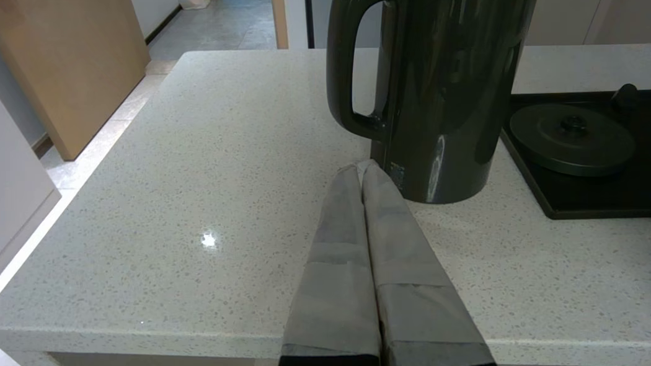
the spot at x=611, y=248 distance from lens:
390 millimeters
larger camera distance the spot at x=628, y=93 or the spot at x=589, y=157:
The spot at x=628, y=93
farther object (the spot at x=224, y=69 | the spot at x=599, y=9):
The spot at x=599, y=9
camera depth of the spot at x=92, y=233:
424 millimeters
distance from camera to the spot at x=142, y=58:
2404 millimeters
